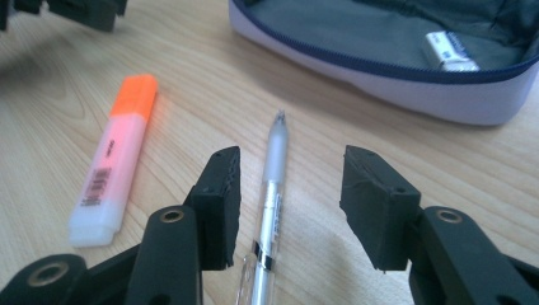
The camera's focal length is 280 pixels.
**Question:** Width across the orange highlighter, please. In cm, please.
**Answer:** ~2.4 centimeters

**Question:** I'd like the distance from the camera to the orange highlighter. In cm, please.
**Answer:** ~13.9 centimeters

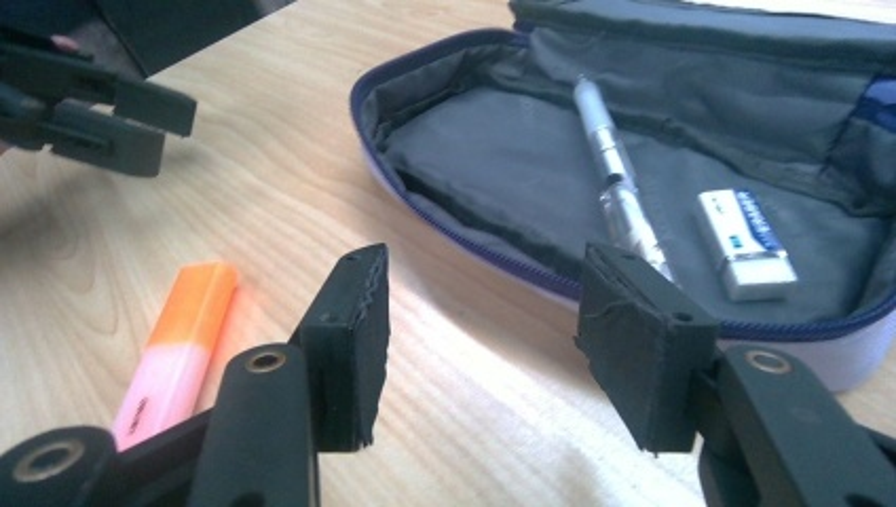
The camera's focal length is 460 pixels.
**Question:** Width across the small white eraser, please. In cm, please.
**Answer:** ~2.1 centimeters

**Question:** I'd like the distance from the camera to the orange highlighter. In cm, please.
**Answer:** ~16.2 centimeters

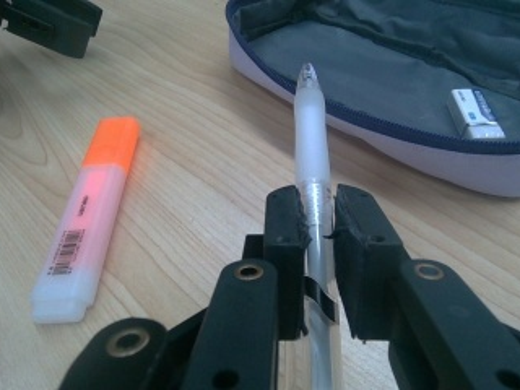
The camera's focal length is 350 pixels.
**Question:** I'd like the distance from the camera to the pen at (312,166). In cm, please.
**Answer:** ~9.6 centimeters

